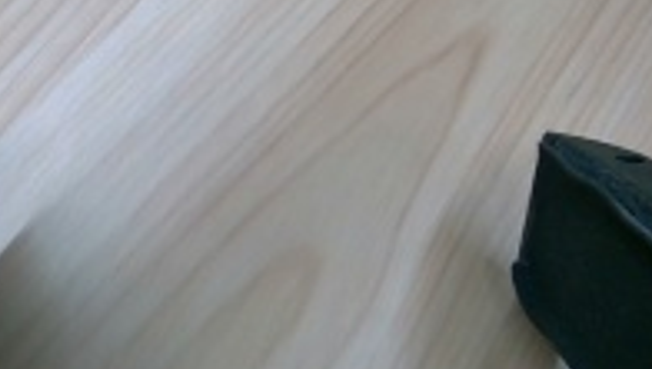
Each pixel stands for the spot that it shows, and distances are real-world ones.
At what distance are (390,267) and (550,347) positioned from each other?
0.024 metres

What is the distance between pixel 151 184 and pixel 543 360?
0.061m

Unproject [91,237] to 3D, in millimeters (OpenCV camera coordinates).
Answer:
(-34, 8, 101)

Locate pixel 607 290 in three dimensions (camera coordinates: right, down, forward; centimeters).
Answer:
(2.9, 1.1, 8.3)

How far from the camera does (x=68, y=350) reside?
0.094m

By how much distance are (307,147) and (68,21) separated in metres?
0.046

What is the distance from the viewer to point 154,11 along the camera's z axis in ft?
0.396

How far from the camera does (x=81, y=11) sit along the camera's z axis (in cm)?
11.8

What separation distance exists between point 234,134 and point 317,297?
2.9 centimetres

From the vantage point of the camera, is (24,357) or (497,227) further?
(497,227)

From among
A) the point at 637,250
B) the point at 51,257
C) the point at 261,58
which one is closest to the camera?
the point at 637,250

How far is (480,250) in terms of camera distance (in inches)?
4.40

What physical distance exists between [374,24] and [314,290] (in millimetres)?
49

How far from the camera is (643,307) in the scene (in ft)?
0.253

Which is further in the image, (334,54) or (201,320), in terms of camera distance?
(334,54)

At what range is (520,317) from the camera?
0.354ft

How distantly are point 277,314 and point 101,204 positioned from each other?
3.1cm

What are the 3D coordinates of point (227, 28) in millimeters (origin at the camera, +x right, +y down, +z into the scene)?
(-17, -27, 122)

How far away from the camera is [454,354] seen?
10.4 centimetres

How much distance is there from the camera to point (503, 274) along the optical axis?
0.362 feet

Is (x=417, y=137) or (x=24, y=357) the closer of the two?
(x=24, y=357)

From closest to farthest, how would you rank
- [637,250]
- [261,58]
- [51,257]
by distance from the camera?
[637,250] → [51,257] → [261,58]

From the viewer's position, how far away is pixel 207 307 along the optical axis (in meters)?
0.100
